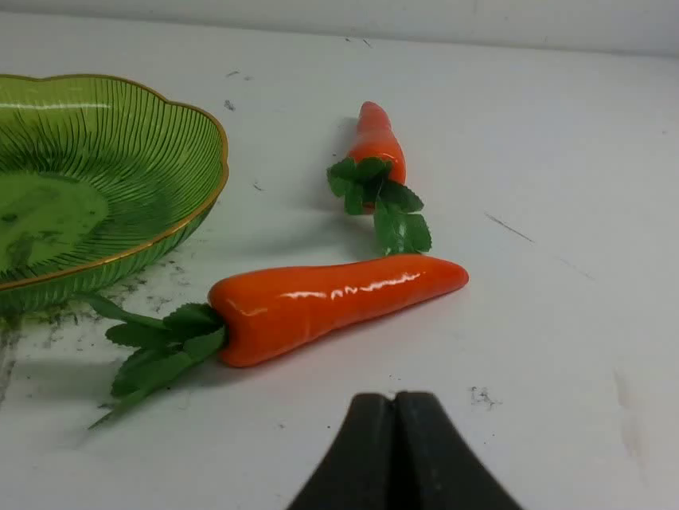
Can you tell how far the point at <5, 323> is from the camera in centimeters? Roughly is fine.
36 cm.
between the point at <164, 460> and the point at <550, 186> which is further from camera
The point at <550, 186>.
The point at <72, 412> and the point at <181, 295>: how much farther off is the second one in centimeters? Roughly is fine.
7 cm.
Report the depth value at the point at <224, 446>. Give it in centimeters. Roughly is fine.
30 cm.
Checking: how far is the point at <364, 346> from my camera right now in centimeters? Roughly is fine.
36 cm.
